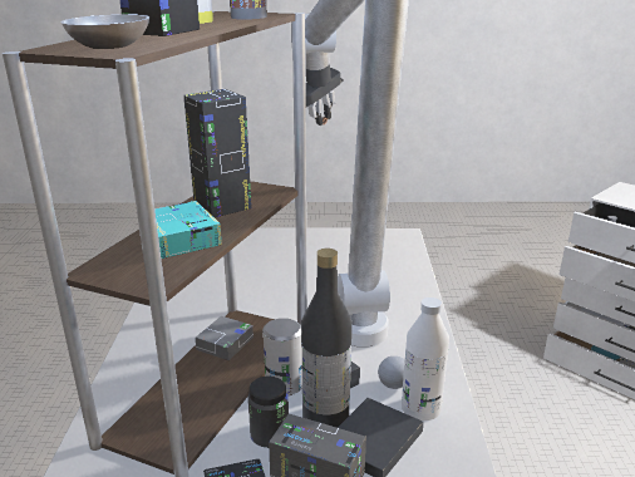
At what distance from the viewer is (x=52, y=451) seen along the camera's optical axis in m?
2.222

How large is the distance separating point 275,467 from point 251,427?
86 millimetres

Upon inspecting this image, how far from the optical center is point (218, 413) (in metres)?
1.019

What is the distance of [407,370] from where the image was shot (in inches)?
39.64

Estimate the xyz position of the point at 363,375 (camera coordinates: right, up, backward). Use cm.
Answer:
(8.1, -24.6, -113.0)

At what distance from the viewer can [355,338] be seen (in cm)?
120.0

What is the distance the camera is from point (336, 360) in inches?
36.85

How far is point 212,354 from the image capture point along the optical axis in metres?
1.165

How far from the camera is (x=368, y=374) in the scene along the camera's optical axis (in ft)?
3.718

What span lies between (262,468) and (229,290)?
17.50 inches

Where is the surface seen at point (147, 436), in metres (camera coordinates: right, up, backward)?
(-0.266, -0.310, -0.969)

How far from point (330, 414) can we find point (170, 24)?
604 mm

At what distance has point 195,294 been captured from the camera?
1.392 meters

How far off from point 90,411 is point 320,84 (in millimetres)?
860

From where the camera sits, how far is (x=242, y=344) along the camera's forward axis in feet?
3.895

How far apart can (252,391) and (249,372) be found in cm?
18.9

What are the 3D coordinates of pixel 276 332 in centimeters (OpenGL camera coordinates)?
(-6.7, -15.5, -103.7)

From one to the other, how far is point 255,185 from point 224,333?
0.927 feet
